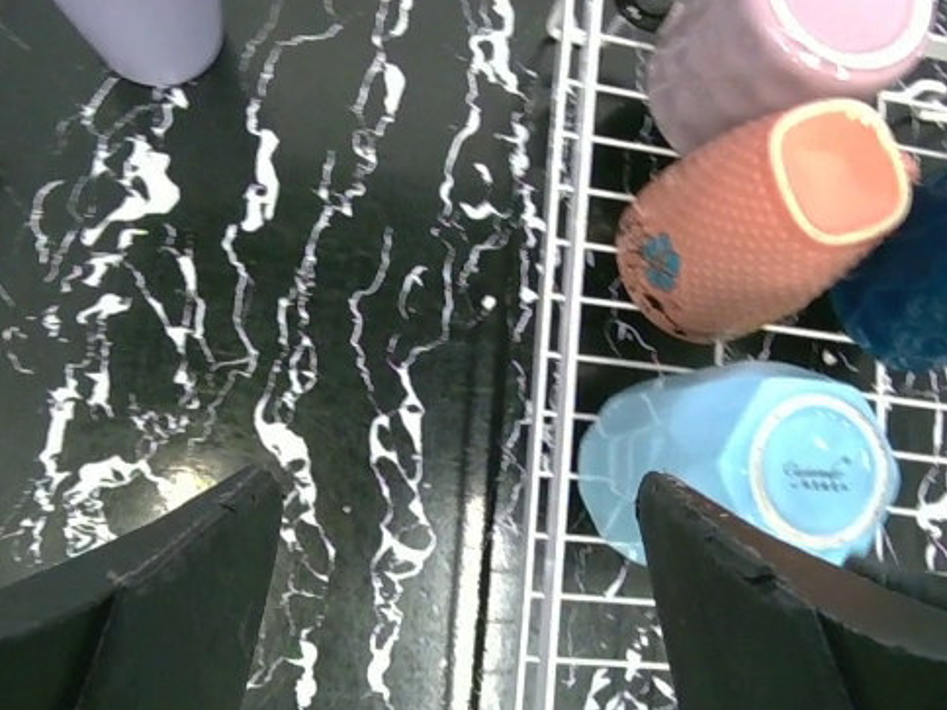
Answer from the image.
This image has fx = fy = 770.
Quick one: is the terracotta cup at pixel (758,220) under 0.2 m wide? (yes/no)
Yes

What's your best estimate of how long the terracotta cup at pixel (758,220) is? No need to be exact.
0.12 m

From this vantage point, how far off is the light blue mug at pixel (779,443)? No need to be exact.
0.23 m

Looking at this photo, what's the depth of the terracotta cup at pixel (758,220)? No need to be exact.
0.26 m

